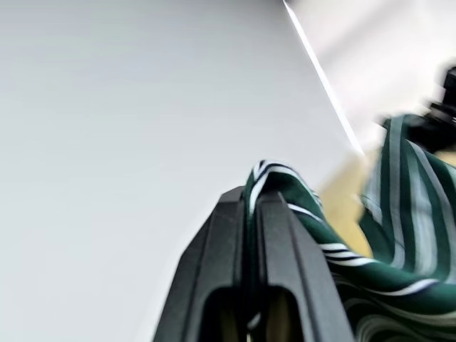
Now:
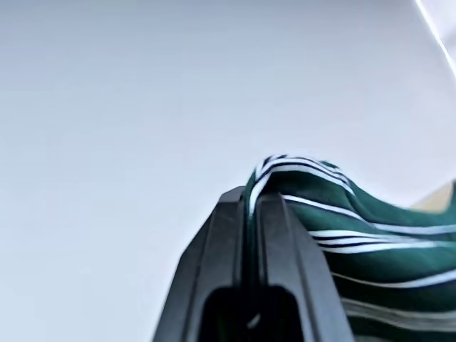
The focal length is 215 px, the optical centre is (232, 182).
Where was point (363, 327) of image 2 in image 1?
on the gripper
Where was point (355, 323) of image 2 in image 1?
on the gripper
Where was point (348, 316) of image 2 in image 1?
on the gripper
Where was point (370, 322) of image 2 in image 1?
on the gripper
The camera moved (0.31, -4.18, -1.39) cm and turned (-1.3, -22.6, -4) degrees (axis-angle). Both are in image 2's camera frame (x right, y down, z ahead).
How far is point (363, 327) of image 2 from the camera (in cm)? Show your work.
Match in image 1: it moves with the camera, so can't triangulate
Depth by eye ≈ 10.6 cm
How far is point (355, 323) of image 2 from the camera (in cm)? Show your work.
Match in image 1: it moves with the camera, so can't triangulate
Depth by eye ≈ 10.4 cm
